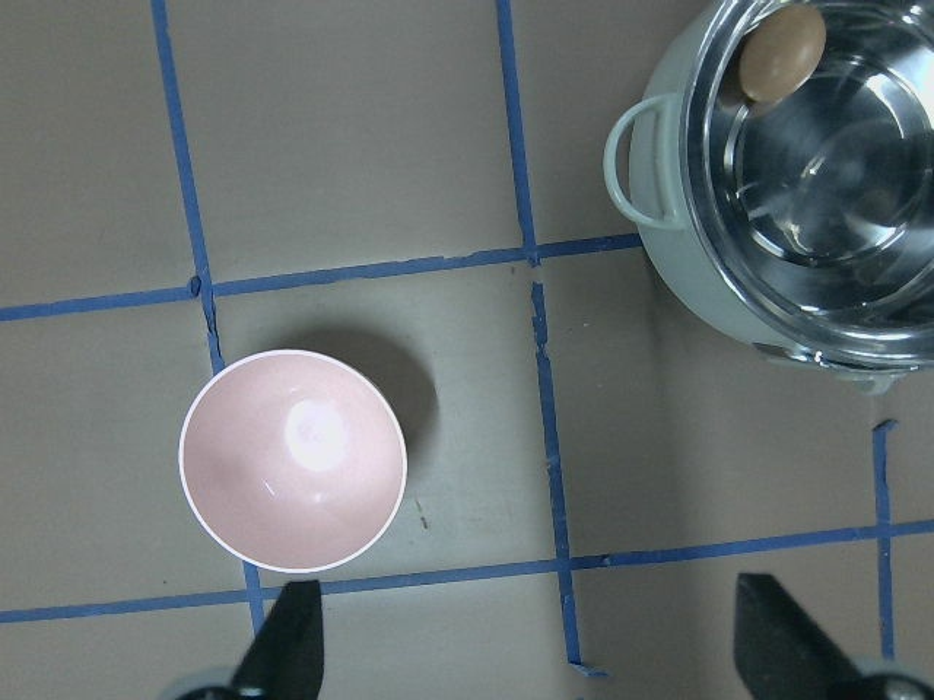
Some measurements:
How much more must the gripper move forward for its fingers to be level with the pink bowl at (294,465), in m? 0.338 meters along the approach axis.
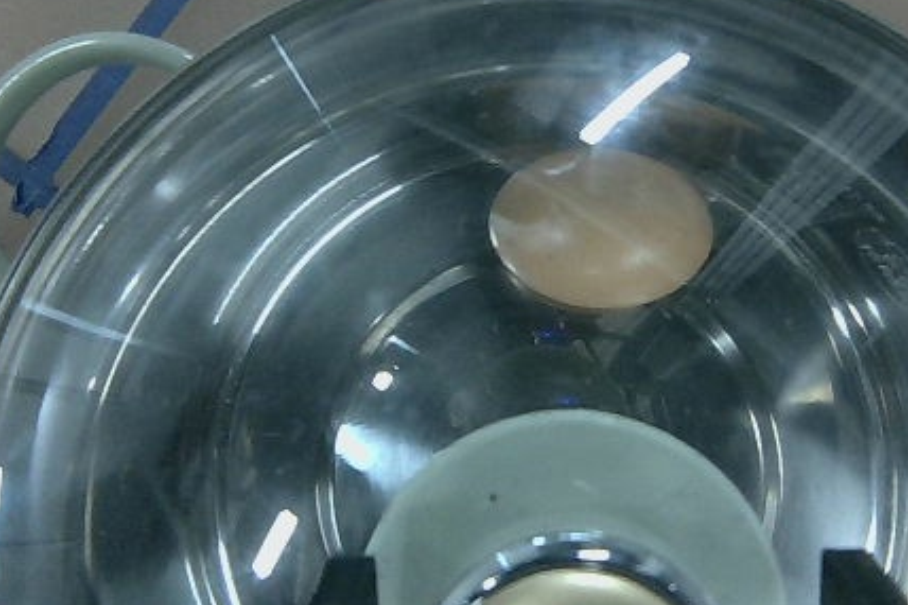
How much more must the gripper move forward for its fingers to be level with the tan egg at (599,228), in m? 0.098 meters along the approach axis.
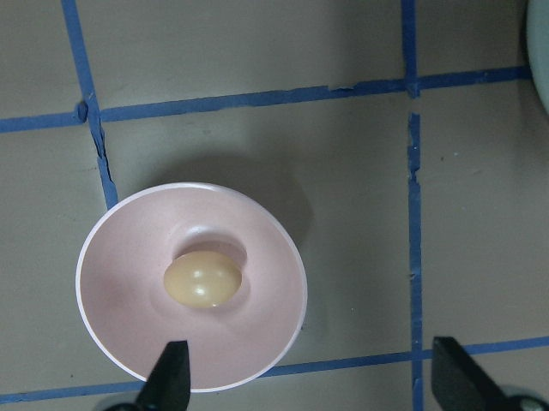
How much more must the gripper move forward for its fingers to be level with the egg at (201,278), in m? 0.130 meters along the approach axis.
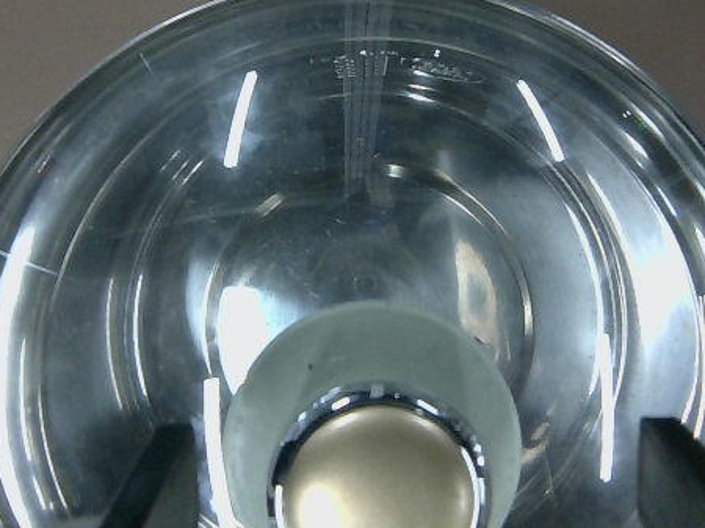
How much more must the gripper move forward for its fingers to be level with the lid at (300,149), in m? 0.124 meters along the approach axis.
